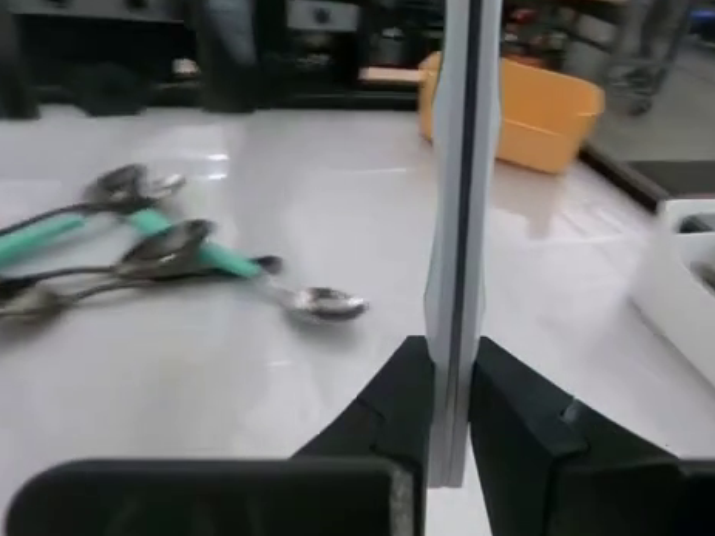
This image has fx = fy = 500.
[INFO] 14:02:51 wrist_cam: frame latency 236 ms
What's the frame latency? The log gives a frame latency of 236 ms.
Pixel (249, 213) or the mint-green-handled spoon at (323, 305): which one is nearer the camera? The mint-green-handled spoon at (323, 305).
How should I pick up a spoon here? Grip one spoon by its handle and lift it slowly so it doesn't drag the others along.
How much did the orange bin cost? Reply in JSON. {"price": null, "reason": "can't tell from the photo"}
Length of the straight line joining the mint-green-handled spoon at (323, 305) and pixel (141, 362)? Give it in mm. No need to be exact. 109 mm.
checking depth order, pixel (53, 192) or pixel (141, 362) nearer the camera? Pixel (141, 362).
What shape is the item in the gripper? Long, thin and straight
